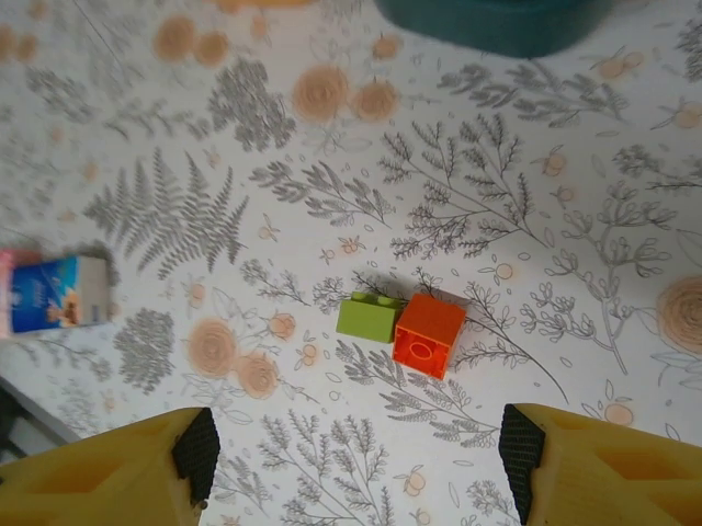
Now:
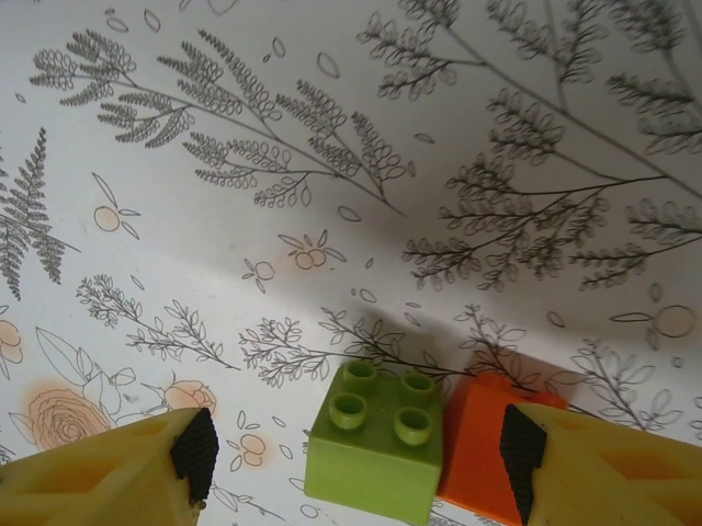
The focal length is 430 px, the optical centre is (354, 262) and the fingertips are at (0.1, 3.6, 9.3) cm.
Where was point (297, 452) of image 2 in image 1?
[332, 354]
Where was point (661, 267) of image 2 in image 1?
[494, 247]
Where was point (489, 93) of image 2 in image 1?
[423, 181]
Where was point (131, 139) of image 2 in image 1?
[283, 200]
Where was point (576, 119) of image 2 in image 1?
[454, 190]
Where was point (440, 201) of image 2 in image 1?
[405, 222]
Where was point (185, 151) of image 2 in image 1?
[305, 204]
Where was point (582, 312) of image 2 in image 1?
[465, 269]
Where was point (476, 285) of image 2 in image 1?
[420, 257]
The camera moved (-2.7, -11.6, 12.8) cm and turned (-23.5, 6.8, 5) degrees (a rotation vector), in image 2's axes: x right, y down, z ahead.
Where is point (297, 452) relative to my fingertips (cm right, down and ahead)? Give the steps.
In image 1: (332, 354)
Lens distortion: small
Corrected for the turn = (332, 354) rotated by (23.5, -6.8, -5) degrees = (280, 179)
Shift in y = 179 - 452 = -273 px
Pixels from centre = 179 - 262 = -83 px
Depth = (focal length × move down - pixels from centre × move ahead) / shift = (430 × (-11.6) - (-83) × 12.8) / (-273) = (-4988 - (-1062.4)) / (-273) = -3925.6 / (-273) = 14.4 cm
Right of the camera = (x - centre x) × depth / focal length = (297 - 354) × 14.4 / 430 = -1.9 cm
Down from the camera = (y - centre y) × depth / focal length = (452 - 262) × 14.4 / 430 = 6.4 cm
From the fingertips = (right, down, depth) - fingertips = (-1.9, 6.4, 14.4) - (0.1, 3.6, 9.3) = (-2.0, 2.8, 5.1) cm
Between the fingers? no
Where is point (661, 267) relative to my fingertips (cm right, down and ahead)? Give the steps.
In image 1: (494, 247)
Lens distortion: small
Corrected for the turn = (494, 247) rotated by (23.5, -6.8, -5) degrees = (441, 49)
Shift in x = 441 - 661 = -220 px
Pixels from centre = 441 - 354 = 87 px
Depth = (focal length × move right - pixels from centre × move ahead) / shift = (430 × (-2.7) - 87 × 12.8) / (-220) = (-1161 - 1113.6) / (-220) = -2274.6 / (-220) = 10.3 cm
Right of the camera = (x - centre x) × depth / focal length = (661 - 354) × 10.3 / 430 = 7.4 cm
Down from the camera = (y - centre y) × depth / focal length = (267 - 262) × 10.3 / 430 = 0.1 cm
From the fingertips = (right, down, depth) - fingertips = (7.4, 0.1, 10.3) - (0.1, 3.6, 9.3) = (7.3, -3.5, 1.0) cm
Between the fingers? no
